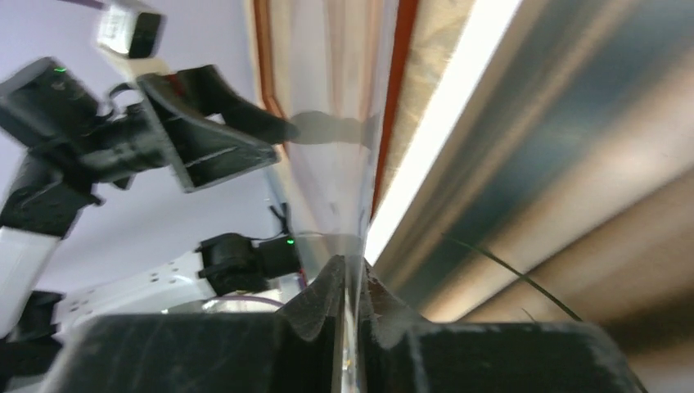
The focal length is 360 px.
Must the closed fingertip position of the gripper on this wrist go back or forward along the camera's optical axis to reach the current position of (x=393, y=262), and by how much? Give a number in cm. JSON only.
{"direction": "forward", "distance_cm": 9.9}

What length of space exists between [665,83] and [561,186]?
38 millimetres

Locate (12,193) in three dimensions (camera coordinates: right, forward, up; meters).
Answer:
(-0.323, 0.333, 0.007)

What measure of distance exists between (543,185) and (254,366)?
0.114m

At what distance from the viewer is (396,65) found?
0.184m

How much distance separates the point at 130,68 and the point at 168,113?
5.0 centimetres

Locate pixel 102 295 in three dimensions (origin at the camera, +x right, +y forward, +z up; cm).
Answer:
(-34.8, 48.6, -13.1)

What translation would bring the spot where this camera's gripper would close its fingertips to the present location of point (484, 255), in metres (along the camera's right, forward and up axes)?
(0.058, 0.005, 0.003)

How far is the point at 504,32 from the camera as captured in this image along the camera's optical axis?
11.8 cm

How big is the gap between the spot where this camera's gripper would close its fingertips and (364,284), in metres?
0.043

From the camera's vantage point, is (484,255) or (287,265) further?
(287,265)

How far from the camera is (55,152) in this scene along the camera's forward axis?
1.081 ft

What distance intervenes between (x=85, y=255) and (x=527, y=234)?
900 millimetres

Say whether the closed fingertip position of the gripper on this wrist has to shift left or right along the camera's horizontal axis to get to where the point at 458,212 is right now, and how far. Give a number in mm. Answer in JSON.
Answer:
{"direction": "right", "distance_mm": 50}

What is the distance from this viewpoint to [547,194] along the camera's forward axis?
0.382ft

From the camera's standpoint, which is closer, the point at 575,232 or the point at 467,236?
the point at 575,232

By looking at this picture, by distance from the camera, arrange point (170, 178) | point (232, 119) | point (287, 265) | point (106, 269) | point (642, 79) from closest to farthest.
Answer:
1. point (642, 79)
2. point (232, 119)
3. point (287, 265)
4. point (170, 178)
5. point (106, 269)

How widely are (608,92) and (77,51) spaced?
710mm

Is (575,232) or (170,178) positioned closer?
(575,232)

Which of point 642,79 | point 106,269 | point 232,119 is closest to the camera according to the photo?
point 642,79

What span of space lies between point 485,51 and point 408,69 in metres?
0.054

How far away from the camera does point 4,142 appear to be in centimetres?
57.8

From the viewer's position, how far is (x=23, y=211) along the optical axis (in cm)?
34.1

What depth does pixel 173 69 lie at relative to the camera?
0.617 metres

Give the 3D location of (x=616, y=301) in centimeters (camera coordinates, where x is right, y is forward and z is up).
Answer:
(7.6, 10.2, -2.9)

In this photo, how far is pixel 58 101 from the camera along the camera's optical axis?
306 mm

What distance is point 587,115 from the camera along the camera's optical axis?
0.323 feet
